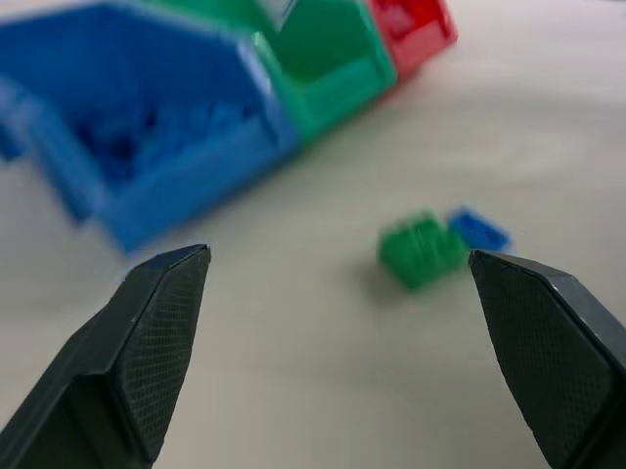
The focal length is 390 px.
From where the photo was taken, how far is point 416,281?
0.184 metres

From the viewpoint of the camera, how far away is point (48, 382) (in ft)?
0.180

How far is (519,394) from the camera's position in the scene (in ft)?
0.255

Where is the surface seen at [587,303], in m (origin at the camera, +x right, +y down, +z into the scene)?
(0.048, 0.012, 0.067)

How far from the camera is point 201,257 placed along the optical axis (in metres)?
0.095

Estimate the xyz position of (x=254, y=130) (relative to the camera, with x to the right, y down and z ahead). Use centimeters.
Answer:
(-3.2, -5.9, 21.5)

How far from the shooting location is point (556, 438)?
66 mm

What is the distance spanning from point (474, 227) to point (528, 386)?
14.0 cm

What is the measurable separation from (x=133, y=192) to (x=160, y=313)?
0.393 feet

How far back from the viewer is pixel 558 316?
6.7 centimetres

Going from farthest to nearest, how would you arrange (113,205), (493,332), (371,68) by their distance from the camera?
(371,68) > (113,205) > (493,332)

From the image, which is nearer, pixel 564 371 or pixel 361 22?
pixel 564 371

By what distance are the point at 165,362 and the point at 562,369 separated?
70 millimetres

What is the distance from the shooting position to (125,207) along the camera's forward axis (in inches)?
6.72

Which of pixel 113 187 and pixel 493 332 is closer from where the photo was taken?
pixel 493 332

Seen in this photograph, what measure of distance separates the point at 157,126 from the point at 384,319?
205 millimetres

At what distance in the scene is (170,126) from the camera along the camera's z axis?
26.5 centimetres

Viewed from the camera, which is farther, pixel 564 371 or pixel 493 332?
pixel 493 332

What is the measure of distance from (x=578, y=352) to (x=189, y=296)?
0.075 m

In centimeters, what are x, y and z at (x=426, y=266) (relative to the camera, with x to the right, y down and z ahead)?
(5.4, 1.4, 18.1)

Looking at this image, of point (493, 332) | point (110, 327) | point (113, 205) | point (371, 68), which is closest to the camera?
point (110, 327)

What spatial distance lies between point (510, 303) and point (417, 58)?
28.6 centimetres

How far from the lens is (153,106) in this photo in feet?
0.960
